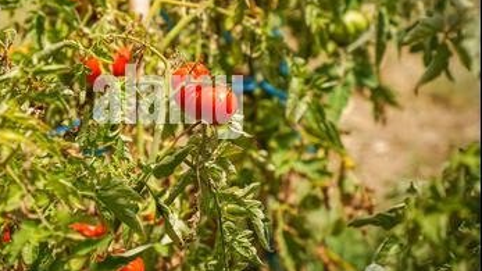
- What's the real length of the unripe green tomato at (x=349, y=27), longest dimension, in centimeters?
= 6
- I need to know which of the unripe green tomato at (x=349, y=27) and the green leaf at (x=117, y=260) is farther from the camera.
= unripe green tomato
